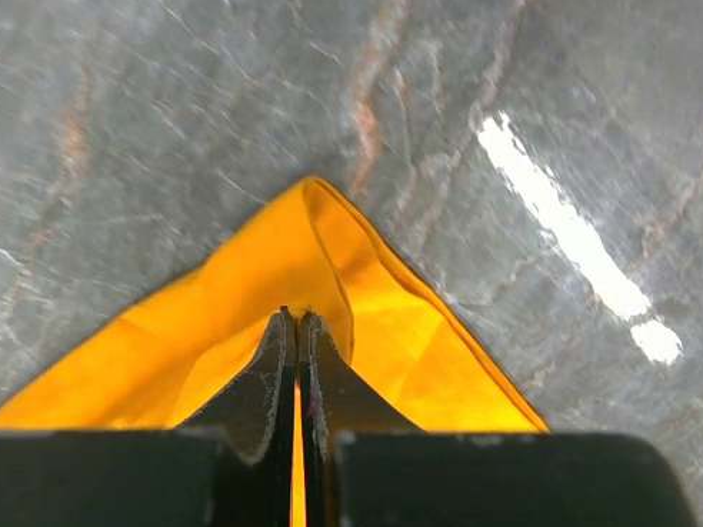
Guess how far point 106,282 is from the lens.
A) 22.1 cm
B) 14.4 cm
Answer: A
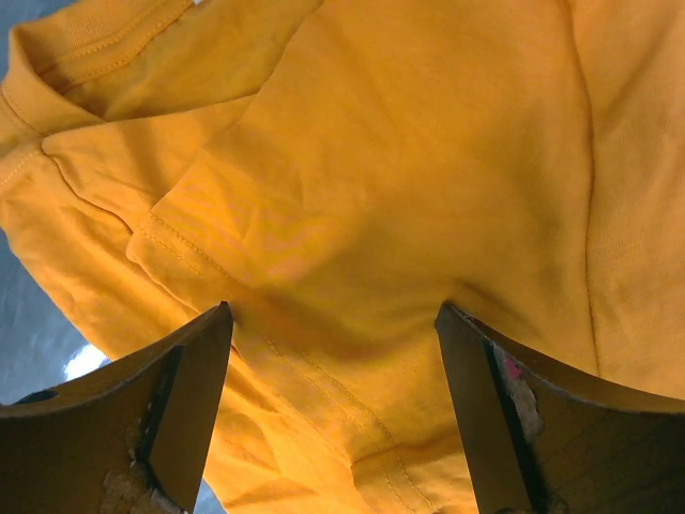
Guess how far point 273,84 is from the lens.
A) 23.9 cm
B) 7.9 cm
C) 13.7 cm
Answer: C
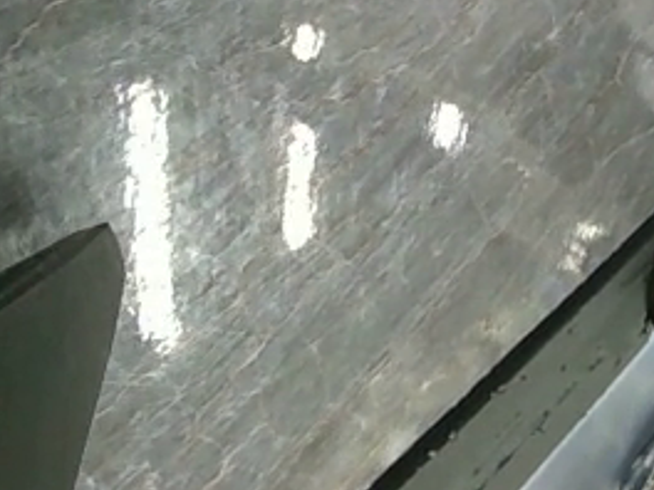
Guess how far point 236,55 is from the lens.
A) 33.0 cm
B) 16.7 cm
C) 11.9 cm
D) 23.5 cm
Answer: B
